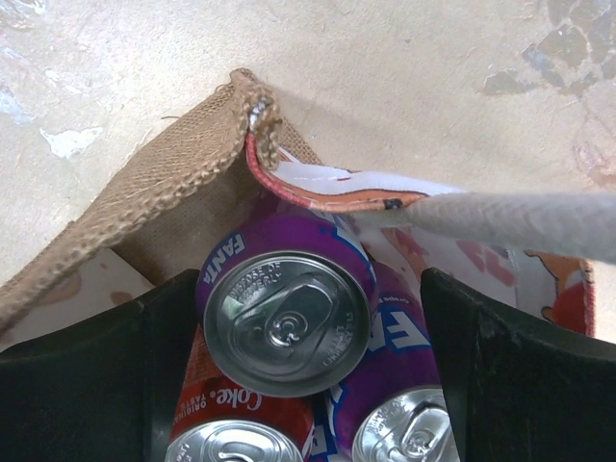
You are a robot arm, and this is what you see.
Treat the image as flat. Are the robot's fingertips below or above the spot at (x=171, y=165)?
below
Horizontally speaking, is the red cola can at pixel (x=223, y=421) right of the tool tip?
no
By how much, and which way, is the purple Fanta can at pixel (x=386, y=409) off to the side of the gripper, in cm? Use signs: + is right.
2.8
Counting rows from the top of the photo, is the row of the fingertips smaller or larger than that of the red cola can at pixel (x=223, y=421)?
smaller
